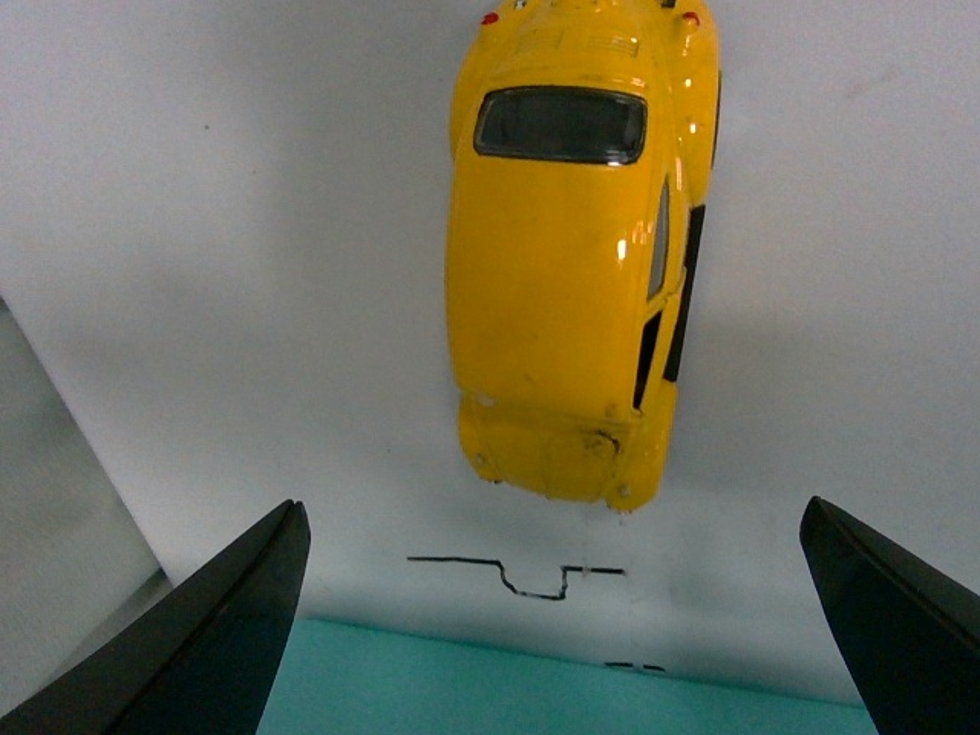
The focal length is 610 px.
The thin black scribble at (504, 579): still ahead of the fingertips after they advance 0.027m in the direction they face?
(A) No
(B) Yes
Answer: B
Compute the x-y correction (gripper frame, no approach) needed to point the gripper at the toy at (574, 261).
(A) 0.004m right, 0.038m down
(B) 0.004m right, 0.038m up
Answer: B
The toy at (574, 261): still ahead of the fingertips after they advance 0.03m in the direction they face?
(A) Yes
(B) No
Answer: B
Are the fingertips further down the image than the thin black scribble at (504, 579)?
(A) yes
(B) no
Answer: B
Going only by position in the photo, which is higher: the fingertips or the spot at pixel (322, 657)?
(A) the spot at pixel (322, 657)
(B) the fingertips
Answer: B
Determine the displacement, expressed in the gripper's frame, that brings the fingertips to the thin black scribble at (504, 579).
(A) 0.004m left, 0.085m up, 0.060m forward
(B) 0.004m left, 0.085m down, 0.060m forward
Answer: B
